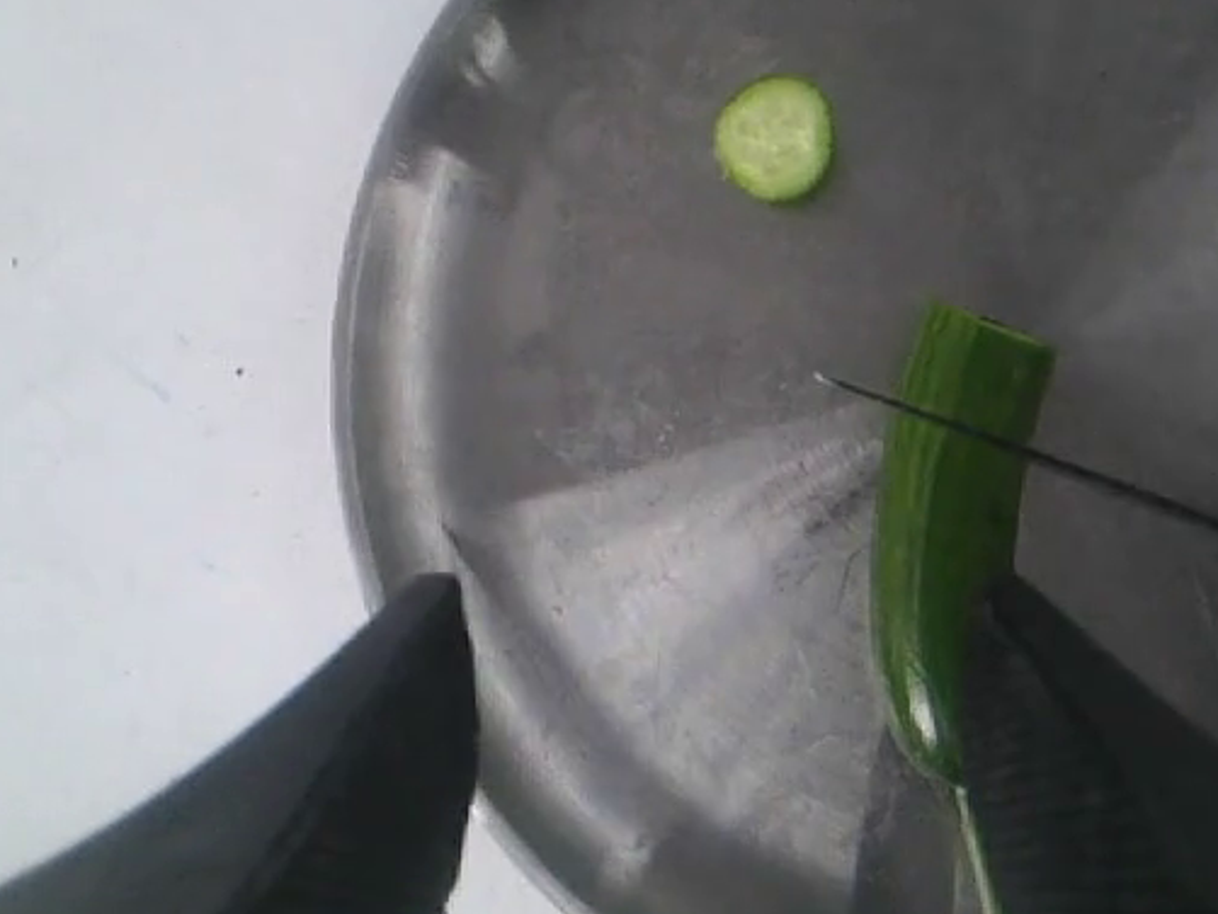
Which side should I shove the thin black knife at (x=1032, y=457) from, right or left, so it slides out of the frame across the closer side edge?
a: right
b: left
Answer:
b
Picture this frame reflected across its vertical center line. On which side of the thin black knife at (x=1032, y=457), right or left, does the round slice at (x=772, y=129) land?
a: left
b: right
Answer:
b
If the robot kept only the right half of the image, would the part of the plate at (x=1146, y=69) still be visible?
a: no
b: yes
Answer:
b
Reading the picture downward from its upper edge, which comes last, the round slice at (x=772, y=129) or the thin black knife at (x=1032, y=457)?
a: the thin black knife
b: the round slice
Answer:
a
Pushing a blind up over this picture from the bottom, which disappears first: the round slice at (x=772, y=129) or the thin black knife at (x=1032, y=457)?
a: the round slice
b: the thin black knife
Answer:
b
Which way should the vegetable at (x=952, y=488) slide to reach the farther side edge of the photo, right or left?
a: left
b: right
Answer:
a
